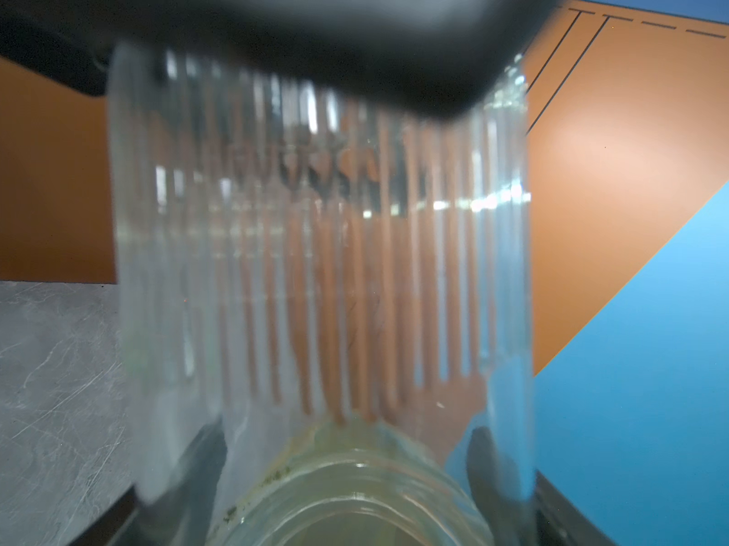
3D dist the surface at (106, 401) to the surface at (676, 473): 28 inches
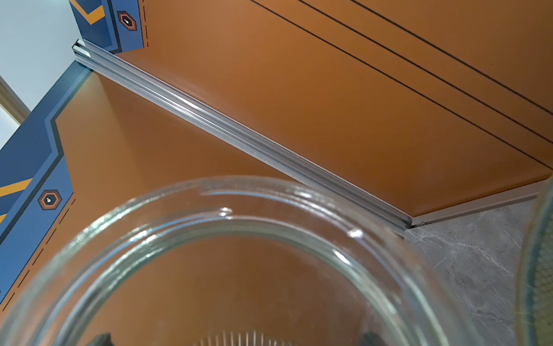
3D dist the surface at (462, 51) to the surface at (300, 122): 12 inches
